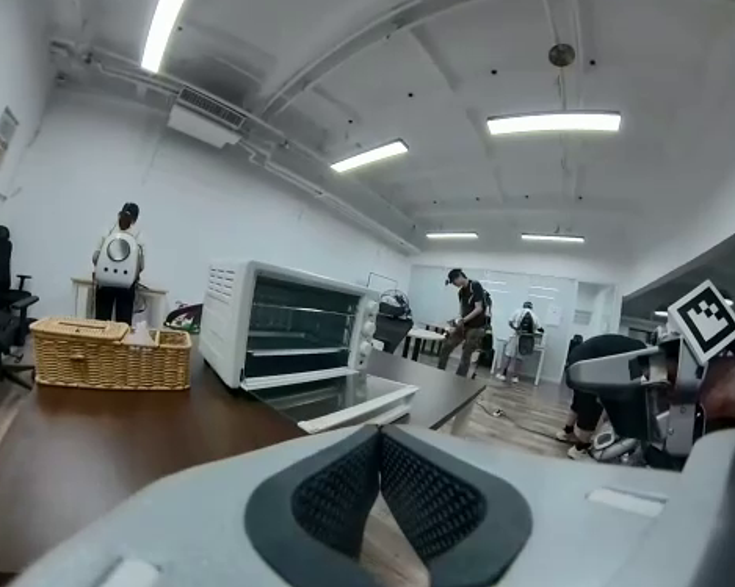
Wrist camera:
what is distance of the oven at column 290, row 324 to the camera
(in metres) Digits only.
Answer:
0.8
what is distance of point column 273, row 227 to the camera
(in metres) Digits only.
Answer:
3.9
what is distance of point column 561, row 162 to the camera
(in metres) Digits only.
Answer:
2.9
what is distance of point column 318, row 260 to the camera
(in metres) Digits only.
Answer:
4.7
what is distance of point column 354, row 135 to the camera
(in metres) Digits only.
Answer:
3.5
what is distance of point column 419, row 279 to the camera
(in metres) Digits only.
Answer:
6.4
